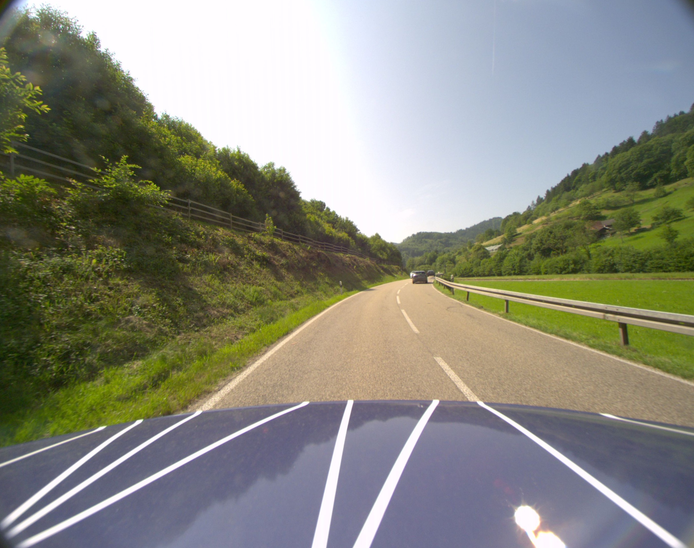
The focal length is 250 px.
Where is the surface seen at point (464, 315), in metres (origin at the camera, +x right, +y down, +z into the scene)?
(4.51, 1.60, 9.62)

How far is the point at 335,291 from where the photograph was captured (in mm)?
18539

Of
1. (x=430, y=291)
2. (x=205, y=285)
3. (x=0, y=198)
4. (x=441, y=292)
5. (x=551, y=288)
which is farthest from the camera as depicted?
(x=551, y=288)

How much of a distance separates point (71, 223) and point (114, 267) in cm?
177

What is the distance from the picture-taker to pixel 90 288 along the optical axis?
507 centimetres

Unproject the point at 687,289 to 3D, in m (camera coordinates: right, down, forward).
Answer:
(39.11, 1.75, 28.37)

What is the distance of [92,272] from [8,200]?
256 cm

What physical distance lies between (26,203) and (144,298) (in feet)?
11.4

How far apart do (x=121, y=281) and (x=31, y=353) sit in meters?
2.40

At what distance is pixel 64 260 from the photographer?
5298 mm

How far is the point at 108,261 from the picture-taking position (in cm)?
583

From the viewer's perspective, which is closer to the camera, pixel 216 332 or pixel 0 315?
pixel 0 315

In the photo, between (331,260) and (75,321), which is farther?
(331,260)

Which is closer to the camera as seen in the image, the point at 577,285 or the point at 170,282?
the point at 170,282

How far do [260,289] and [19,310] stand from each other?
22.0ft

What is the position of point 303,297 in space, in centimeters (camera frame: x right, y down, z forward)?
(-225, 125, 1319)

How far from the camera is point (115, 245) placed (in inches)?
280

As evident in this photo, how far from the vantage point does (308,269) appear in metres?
18.5

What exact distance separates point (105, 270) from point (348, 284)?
18241 mm

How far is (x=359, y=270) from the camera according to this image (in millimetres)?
31492

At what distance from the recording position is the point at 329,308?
1211 centimetres

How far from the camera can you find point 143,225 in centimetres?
835

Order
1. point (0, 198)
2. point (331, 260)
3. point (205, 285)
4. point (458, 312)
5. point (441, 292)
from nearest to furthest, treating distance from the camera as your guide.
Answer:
point (0, 198) → point (205, 285) → point (458, 312) → point (441, 292) → point (331, 260)
